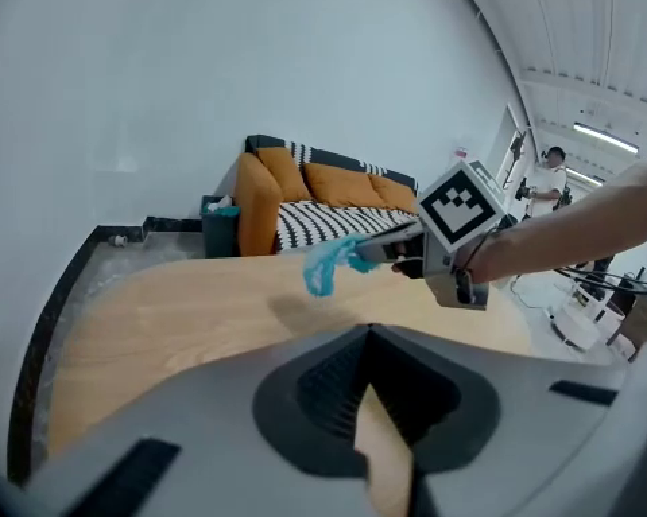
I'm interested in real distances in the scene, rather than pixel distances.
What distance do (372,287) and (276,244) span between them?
43.0cm

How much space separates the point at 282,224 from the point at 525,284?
276.0 cm

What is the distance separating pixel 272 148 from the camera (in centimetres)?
102.6

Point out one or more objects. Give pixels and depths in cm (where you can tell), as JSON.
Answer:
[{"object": "trash", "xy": [329, 264], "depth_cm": 27.8}, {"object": "table", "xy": [162, 302]}]

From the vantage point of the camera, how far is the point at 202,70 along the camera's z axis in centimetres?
71.0

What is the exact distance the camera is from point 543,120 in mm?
1960

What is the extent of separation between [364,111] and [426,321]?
1431mm

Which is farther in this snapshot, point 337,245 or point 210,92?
point 210,92

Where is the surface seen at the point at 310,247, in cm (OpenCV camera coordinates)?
(-5.2, -4.5, 81.6)

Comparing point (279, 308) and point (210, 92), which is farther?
point (210, 92)

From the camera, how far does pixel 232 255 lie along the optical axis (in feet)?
3.383

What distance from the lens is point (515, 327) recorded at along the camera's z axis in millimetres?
386

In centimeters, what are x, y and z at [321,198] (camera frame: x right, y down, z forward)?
(-1.7, -32.1, 106.7)

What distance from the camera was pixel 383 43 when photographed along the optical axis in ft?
2.918

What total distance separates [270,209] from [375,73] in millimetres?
1270

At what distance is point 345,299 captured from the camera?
39.2 cm

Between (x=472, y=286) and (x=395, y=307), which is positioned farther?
(x=395, y=307)

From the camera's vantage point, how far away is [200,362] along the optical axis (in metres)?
0.231
